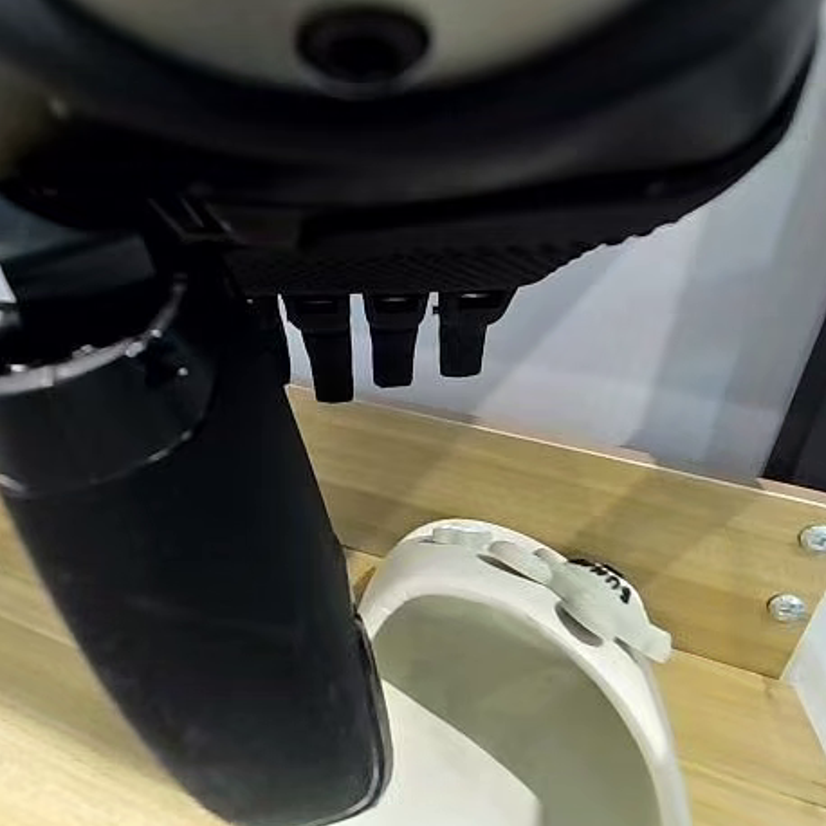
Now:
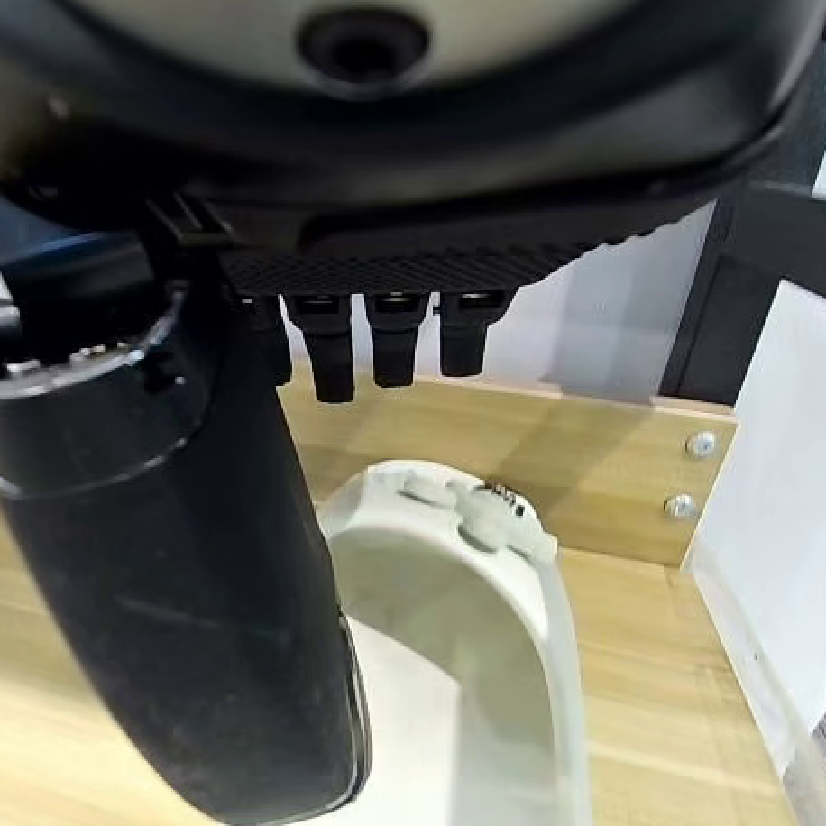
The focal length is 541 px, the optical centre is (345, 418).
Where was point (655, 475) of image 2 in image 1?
[759, 567]
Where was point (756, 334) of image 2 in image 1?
out of view
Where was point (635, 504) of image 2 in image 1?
[732, 598]
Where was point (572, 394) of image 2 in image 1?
[664, 465]
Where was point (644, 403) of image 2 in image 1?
[749, 484]
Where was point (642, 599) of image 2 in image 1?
[736, 712]
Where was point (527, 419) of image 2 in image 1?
[611, 489]
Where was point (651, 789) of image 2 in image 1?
out of view
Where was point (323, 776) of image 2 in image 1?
on the gripper
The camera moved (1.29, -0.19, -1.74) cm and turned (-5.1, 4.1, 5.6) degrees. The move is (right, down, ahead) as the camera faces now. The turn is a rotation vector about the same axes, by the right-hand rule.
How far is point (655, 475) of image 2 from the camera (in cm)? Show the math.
In image 1: (759, 567)
Lens distortion: small
Corrected for the turn = (759, 567) rotated by (5.1, -4.1, -5.6) degrees = (704, 474)
Disparity in x = 704 - 655 = 49 px
Pixels from centre = 704 - 345 = 359 px
Depth = (focal length * move right - pixels from centre * move ahead) / disparity = (541 * 1.29 - 359 * (-1.74)) / 49 = (697.89 - (-624.66)) / 49 = 1322.55 / 49 = 27.0 cm
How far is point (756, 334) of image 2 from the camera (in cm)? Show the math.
In image 1: out of view, so can't triangulate
Estimated depth ≈ 25.0 cm
